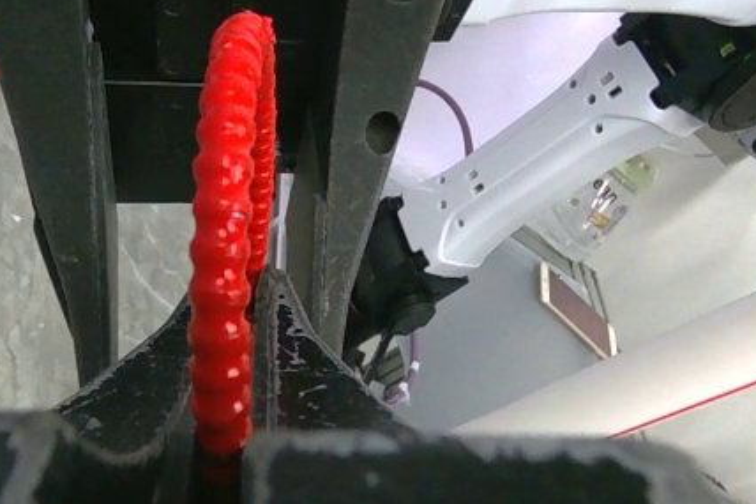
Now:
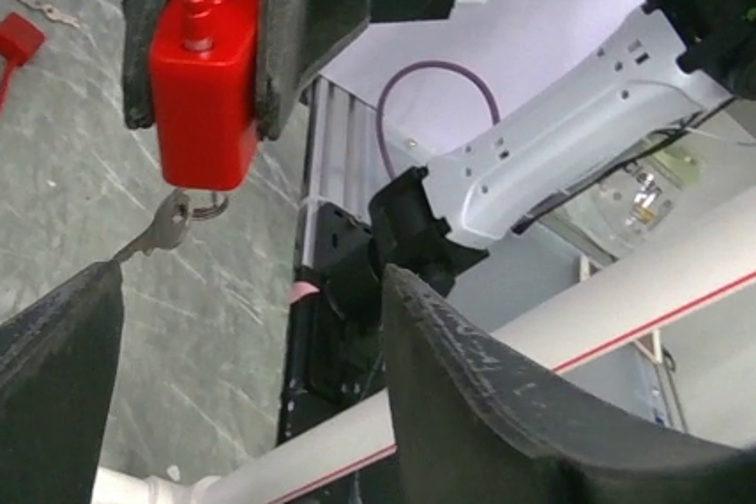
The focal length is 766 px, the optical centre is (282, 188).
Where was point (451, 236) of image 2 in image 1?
[429, 269]
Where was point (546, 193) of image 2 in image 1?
[520, 224]
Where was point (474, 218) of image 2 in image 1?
[452, 251]
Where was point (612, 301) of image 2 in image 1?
[638, 386]
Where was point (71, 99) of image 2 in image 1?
hidden
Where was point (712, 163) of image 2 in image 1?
[665, 168]
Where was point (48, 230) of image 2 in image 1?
[16, 270]
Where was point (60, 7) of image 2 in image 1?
hidden
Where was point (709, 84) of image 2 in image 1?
[682, 116]
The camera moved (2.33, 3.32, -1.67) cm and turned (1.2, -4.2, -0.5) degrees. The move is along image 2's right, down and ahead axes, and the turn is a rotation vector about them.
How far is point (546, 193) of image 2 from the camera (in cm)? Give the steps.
Match in image 1: (520, 224)
Lens distortion: small
With the camera's turn undone = (520, 224) rotated by (-1.2, 4.2, 0.5) degrees = (583, 244)
Disparity in y = 244 - 193 = 51 px
Pixels from centre = 244 - 188 = 56 px
Depth = (focal length · move down - pixels from centre · move ahead) / disparity = (766 · 3.32 - 56 · (-1.67)) / 51 = (2543.12 - (-93.52)) / 51 = 2636.64 / 51 = 51.7 cm
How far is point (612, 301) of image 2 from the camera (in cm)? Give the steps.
Match in image 1: (638, 386)
Lens distortion: small
With the camera's turn undone = (638, 386) rotated by (-1.2, 4.2, 0.5) degrees = (709, 415)
Disparity in y = 415 - 301 = 114 px
Pixels from centre = 415 - 188 = 227 px
Depth = (focal length · move down - pixels from centre · move ahead) / disparity = (766 · 3.32 - 227 · (-1.67)) / 114 = (2543.12 - (-379.09)) / 114 = 2922.21 / 114 = 25.6 cm
